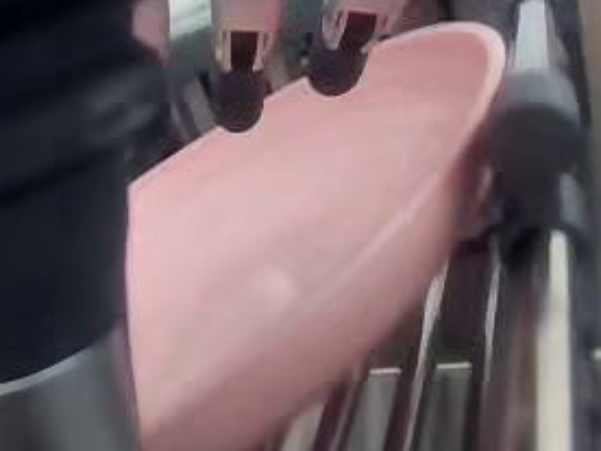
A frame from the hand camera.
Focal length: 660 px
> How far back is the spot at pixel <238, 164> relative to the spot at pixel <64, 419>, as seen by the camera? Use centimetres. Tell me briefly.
22.6 cm more distance.
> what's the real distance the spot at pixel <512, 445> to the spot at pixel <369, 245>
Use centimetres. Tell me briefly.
Approximately 3.7 cm.
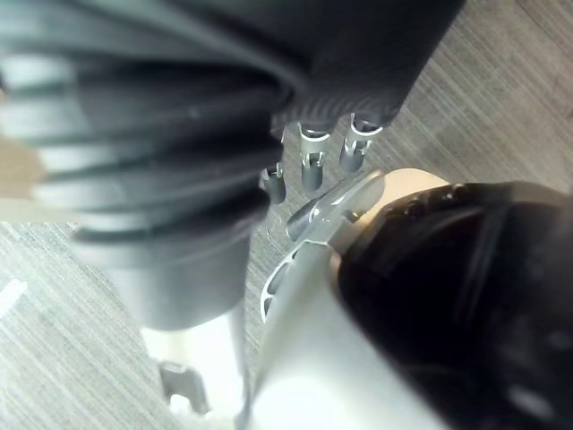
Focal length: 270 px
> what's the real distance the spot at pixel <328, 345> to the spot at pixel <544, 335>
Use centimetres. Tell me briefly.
Approximately 5.3 cm.
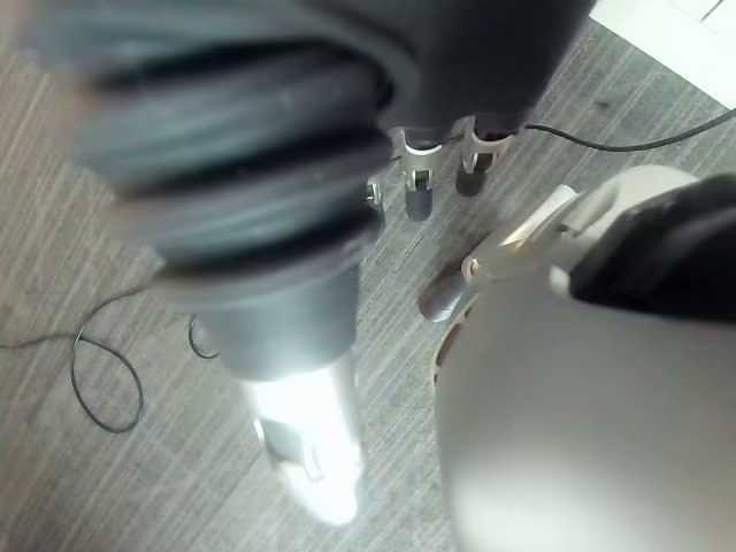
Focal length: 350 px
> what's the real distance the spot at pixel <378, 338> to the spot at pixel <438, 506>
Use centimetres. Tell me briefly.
Approximately 33.4 cm.
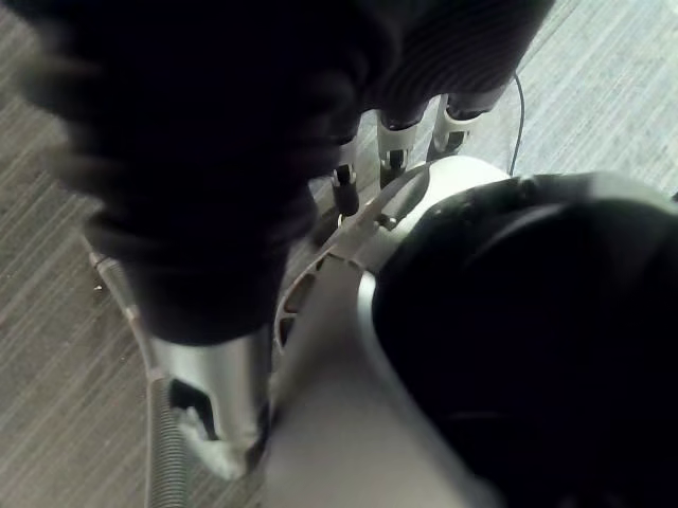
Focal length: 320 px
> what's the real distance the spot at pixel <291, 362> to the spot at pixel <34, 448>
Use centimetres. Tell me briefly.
Approximately 70.4 cm.
